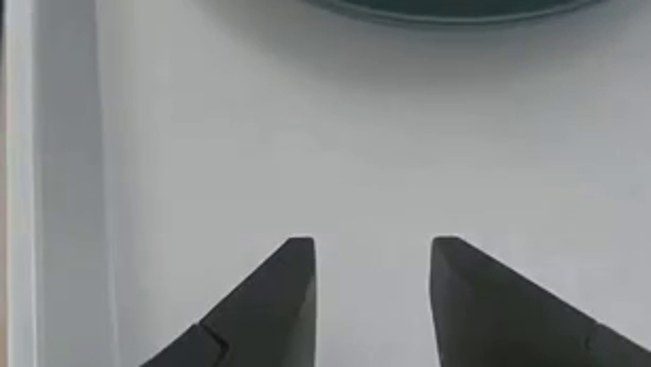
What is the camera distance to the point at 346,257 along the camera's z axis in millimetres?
200

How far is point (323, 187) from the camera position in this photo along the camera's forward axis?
0.677 ft

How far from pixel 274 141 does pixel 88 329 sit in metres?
0.076

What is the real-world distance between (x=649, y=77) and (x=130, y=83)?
0.162 metres

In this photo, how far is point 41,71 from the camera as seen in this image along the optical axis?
0.198 metres

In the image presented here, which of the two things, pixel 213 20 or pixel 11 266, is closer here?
pixel 11 266

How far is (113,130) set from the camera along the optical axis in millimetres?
212

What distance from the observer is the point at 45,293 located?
18.0 centimetres

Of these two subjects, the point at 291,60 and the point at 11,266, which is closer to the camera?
the point at 11,266

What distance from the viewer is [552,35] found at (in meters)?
0.216

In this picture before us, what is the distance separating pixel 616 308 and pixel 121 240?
141mm

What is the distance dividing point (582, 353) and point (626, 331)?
0.446ft

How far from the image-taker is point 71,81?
204mm

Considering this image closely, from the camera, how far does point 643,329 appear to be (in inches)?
7.51

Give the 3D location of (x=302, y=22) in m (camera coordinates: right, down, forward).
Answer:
(-0.008, -0.053, 0.221)

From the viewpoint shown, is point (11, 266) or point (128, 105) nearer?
point (11, 266)

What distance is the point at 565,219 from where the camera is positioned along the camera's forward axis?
0.200 meters

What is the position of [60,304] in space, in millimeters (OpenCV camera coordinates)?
(-71, 32, 183)

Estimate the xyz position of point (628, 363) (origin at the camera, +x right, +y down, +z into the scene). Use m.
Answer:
(0.029, 0.017, 0.067)
